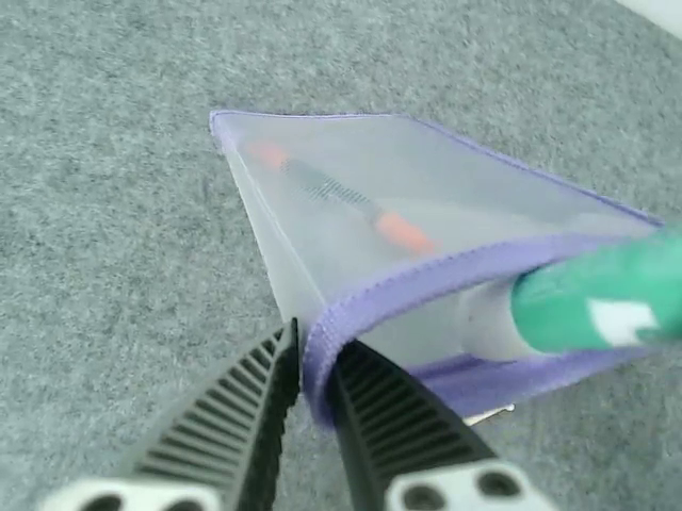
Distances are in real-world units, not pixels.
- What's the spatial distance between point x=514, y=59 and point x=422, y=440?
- About 0.325 m.
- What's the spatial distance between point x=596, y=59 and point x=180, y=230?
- About 0.322 m.
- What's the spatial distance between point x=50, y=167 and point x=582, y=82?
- About 0.354 m.
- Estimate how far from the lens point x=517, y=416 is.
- Estimated at 0.298 m.
